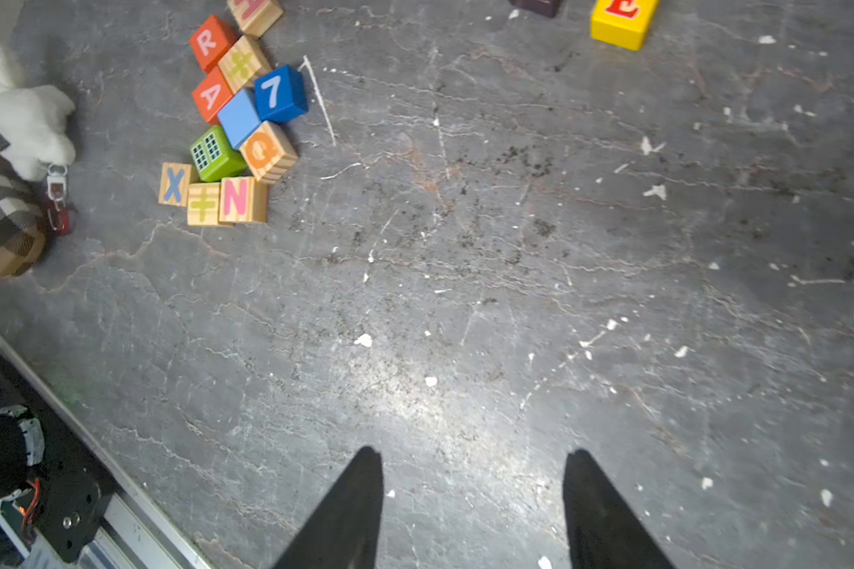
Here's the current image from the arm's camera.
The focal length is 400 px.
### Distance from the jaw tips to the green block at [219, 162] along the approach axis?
~21.1 centimetres

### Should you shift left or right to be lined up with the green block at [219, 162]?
left

